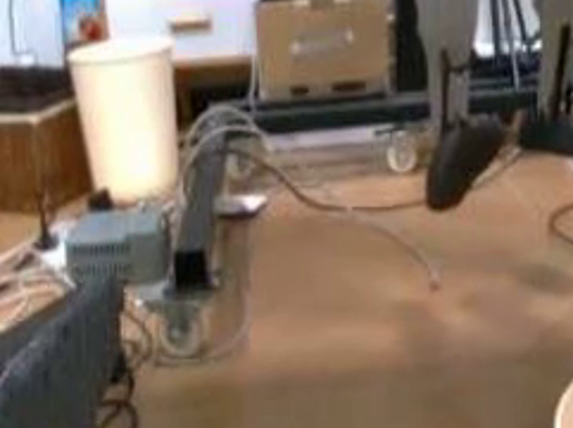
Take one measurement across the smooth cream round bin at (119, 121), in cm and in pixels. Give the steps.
Actual span ≈ 21.1 cm
Edge pixels: (83, 123), (175, 118)
Apparent span = √((175 − 83)² + (123 − 118)²) = 92 px
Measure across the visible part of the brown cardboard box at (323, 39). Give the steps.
Actual span ≈ 34.8 cm
Edge pixels: (257, 44), (388, 36)
Apparent span = √((388 − 257)² + (44 − 36)²) = 131 px
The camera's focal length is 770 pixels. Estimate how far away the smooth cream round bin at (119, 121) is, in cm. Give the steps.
Depth = focal length × actual span / apparent span = 770 × 21.1 / 92 = 176.6 cm
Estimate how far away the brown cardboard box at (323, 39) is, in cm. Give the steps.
Depth = focal length × actual span / apparent span = 770 × 34.8 / 131 = 204.5 cm
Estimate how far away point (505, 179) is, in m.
1.833
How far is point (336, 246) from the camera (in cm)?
156.9
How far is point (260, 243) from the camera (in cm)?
160.7
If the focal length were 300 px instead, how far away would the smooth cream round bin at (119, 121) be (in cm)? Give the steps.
Depth = focal length × actual span / apparent span = 300 × 21.1 / 92 = 68.8 cm
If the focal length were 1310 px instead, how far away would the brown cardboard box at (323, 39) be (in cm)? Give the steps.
Depth = focal length × actual span / apparent span = 1310 × 34.8 / 131 = 348.0 cm
